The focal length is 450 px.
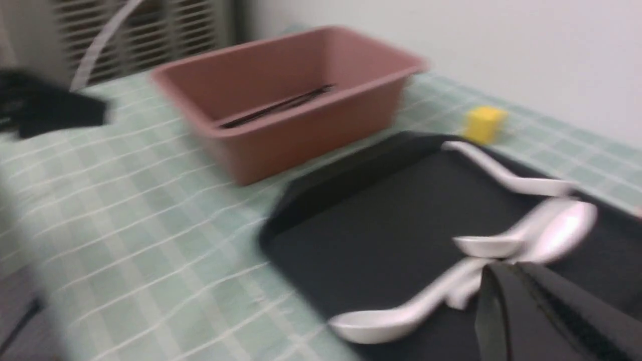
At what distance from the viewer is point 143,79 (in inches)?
29.49

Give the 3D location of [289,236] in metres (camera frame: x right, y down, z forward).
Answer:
(-0.030, 0.049, 0.428)

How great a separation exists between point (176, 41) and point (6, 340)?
2.793 feet

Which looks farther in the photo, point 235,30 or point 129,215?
point 235,30

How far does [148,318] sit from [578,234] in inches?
14.07

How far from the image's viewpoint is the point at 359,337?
0.33 meters

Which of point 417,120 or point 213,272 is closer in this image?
point 213,272

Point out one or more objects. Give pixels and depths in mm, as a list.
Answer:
- tray [381,225]: 434 mm

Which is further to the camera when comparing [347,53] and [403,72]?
[347,53]

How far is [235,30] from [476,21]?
63.7 cm

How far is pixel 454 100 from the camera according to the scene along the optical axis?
64.4cm

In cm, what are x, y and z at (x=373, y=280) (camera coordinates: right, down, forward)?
(4.4, 8.1, 38.0)

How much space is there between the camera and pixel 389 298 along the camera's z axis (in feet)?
1.20

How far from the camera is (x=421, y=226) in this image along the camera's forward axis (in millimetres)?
431

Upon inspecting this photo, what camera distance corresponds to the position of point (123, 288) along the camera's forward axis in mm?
394

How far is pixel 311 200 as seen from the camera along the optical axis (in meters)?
0.45

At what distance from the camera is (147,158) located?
0.56 metres

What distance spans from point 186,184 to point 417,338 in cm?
30.0
